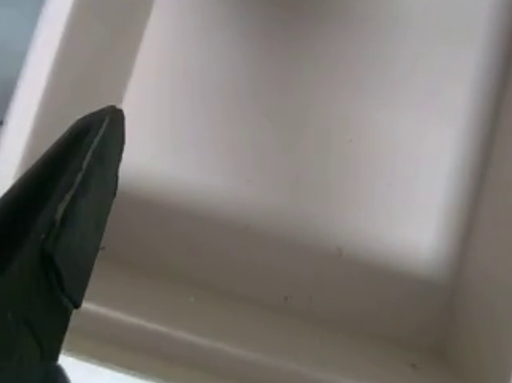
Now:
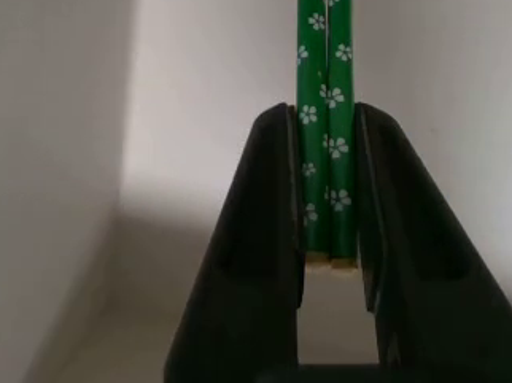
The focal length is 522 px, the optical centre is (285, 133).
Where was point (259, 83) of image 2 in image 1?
[199, 106]
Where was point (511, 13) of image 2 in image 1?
[332, 79]
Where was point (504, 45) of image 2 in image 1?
[330, 95]
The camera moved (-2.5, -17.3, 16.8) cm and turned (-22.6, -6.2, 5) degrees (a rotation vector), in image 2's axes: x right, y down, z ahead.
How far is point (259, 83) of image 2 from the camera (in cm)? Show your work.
Same point in image 1: (199, 106)
Lens distortion: small
Corrected for the turn = (199, 106) rotated by (22.6, 6.2, -5) degrees = (239, -109)
Parallax in y = -109 − 83 = -192 px
Pixels from centre = -109 − 133 = -242 px
Depth = (focal length × move down − pixels from centre × move ahead) ÷ parallax = (522 × (-17.3) − (-242) × 16.8) ÷ (-192) = (-9030.6 − (-4065.6)) ÷ (-192) = -4965 ÷ (-192) = 25.9 cm
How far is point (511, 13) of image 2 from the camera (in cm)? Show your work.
Same point in image 1: (332, 79)
Lens distortion: small
Corrected for the turn = (332, 79) rotated by (22.6, 6.2, -5) degrees = (385, -161)
Parallax in y = -161 − 13 = -174 px
Pixels from centre = -161 − 133 = -294 px
Depth = (focal length × move down − pixels from centre × move ahead) ÷ parallax = (522 × (-17.3) − (-294) × 16.8) ÷ (-174) = (-9030.6 − (-4939.2)) ÷ (-174) = -4091.4 ÷ (-174) = 23.5 cm
